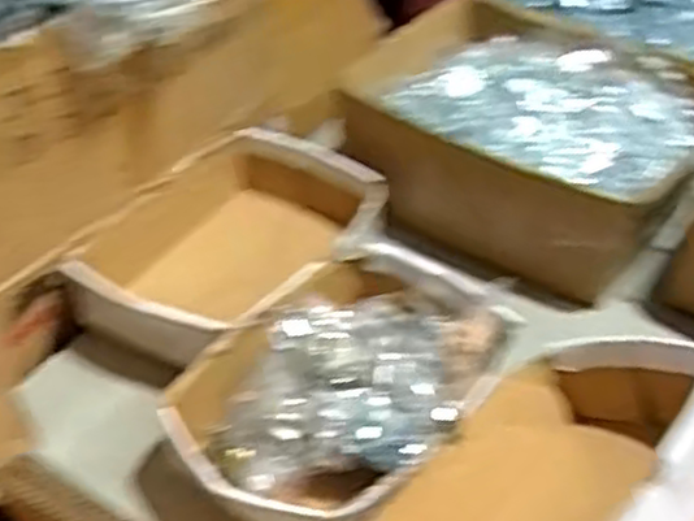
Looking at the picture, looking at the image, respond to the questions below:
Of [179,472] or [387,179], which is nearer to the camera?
[179,472]

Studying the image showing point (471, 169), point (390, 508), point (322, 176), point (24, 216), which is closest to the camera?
point (390, 508)

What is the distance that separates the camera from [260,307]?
73.2 cm

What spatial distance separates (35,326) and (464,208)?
0.378m

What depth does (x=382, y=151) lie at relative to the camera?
864mm

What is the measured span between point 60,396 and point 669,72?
65.5 cm

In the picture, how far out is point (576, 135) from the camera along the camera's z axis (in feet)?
2.910

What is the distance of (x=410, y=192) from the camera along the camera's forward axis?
2.860 feet

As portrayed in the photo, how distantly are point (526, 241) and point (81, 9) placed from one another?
15.97 inches

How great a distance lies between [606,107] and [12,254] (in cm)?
55.2

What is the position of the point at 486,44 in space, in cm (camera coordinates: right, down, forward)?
(14.5, -22.2, 96.9)

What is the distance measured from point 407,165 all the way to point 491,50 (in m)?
0.195

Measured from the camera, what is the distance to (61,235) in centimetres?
76.5

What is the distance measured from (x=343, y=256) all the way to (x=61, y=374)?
0.248 metres

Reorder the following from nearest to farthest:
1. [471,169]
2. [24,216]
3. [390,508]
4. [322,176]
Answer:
[390,508]
[24,216]
[471,169]
[322,176]

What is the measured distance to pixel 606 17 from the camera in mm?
1022

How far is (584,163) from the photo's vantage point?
871 mm

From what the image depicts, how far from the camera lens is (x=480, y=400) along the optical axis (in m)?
0.664

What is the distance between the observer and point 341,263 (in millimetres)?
779

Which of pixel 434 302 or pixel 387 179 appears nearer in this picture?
pixel 434 302

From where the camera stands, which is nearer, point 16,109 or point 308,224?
point 16,109

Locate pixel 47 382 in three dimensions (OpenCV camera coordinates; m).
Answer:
(-0.239, 0.099, 0.766)

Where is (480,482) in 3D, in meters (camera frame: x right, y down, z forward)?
(0.096, 0.160, 0.659)
